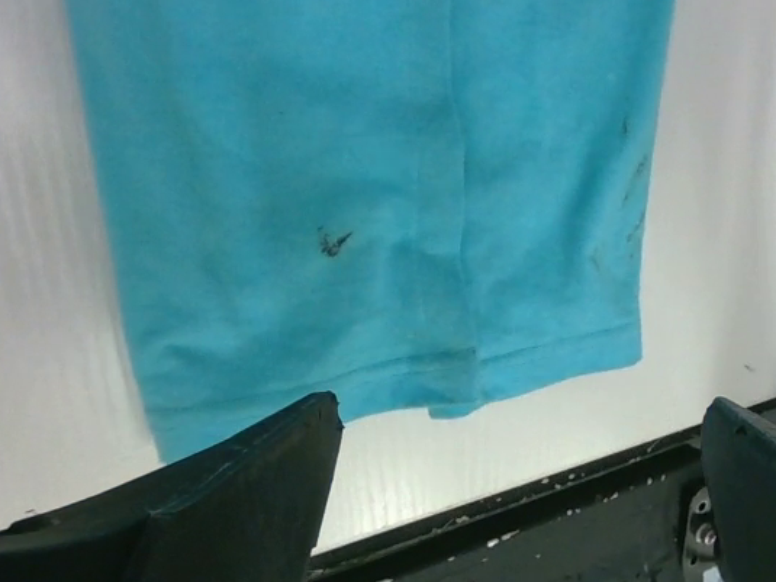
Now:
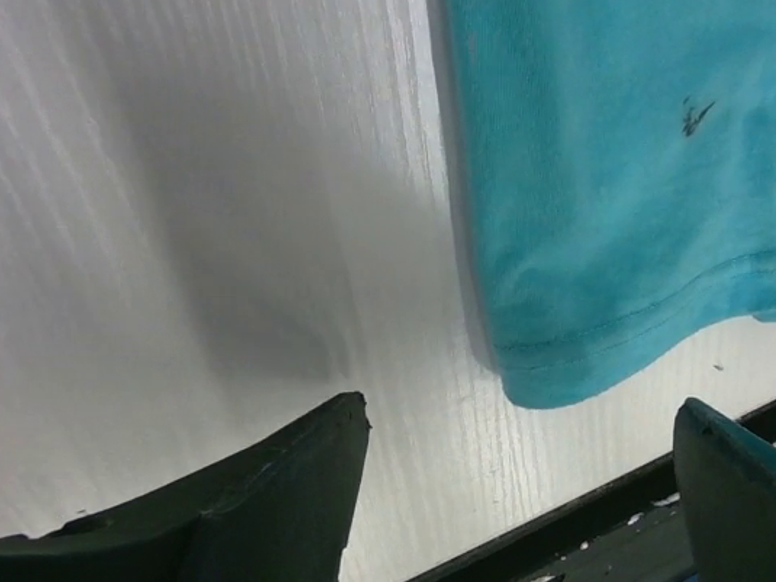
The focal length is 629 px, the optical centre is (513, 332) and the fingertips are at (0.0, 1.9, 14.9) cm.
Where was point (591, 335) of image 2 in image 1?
[231, 407]
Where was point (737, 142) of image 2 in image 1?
[384, 266]
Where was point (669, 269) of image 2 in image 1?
[317, 360]
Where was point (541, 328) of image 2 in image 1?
[182, 396]
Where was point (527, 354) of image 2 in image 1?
[168, 417]
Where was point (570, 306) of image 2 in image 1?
[213, 380]
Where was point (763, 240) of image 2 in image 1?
[415, 346]
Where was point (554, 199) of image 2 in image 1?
[194, 292]
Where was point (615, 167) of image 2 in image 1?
[256, 274]
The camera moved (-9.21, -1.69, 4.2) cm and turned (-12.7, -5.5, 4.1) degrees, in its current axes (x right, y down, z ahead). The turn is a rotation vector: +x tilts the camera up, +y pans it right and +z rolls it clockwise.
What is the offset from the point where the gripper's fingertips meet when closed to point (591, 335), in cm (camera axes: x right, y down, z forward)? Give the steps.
Match in image 1: (231, 407)
Lens distortion: small
Corrected for the turn = (231, 407) rotated by (12.7, 5.5, -4.1) degrees = (303, 284)
Parallax in x = 303 - 591 = -288 px
Pixels from centre = 303 - 513 = -210 px
Depth = (focal length * move right - pixels from centre * move ahead) / parallax = (629 * (-9.21) - (-210) * 4.2) / (-288) = (-5793.09 - (-882)) / (-288) = -4911.09 / (-288) = 17.1 cm
Right of the camera = (x - centre x) * depth / focal length = (591 - 513) * 17.1 / 629 = 2.1 cm
Down from the camera = (y - centre y) * depth / focal length = (335 - 332) * 17.1 / 629 = 0.1 cm
Offset = (right, down, depth) - fingertips = (2.1, 0.1, 17.1) - (0.0, 1.9, 14.9) = (2.1, -1.8, 2.2) cm
Between the fingers? no
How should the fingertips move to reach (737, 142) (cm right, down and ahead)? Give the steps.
Match in image 1: (384, 266)
Lens distortion: small
Corrected for the turn = (384, 266) rotated by (12.7, 5.5, -4.1) degrees = (432, 129)
Parallax in x = 432 - 737 = -305 px
Pixels from centre = 432 - 513 = -81 px
Depth = (focal length * move right - pixels from centre * move ahead) / parallax = (629 * (-9.21) - (-81) * 4.2) / (-305) = (-5793.09 - (-340.2)) / (-305) = -5452.89 / (-305) = 17.9 cm
Right of the camera = (x - centre x) * depth / focal length = (737 - 513) * 17.9 / 629 = 6.4 cm
Down from the camera = (y - centre y) * depth / focal length = (142 - 332) * 17.9 / 629 = -5.4 cm
Offset = (right, down, depth) - fingertips = (6.4, -5.4, 17.9) - (0.0, 1.9, 14.9) = (6.4, -7.3, 3.0) cm
Between the fingers? no
